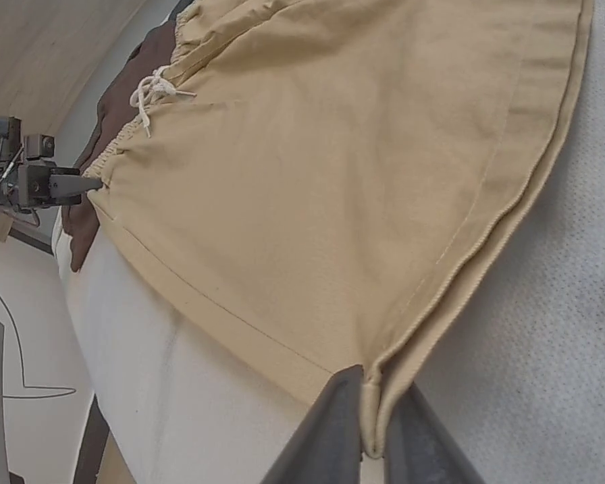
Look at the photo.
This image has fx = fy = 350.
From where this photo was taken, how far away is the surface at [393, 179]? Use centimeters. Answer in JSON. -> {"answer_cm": 13.2}
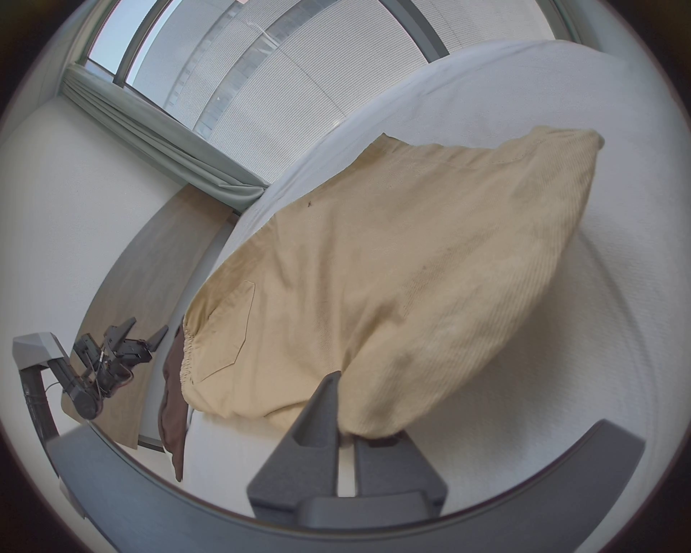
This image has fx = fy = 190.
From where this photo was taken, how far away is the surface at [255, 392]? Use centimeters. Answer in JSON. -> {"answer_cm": 12.0}
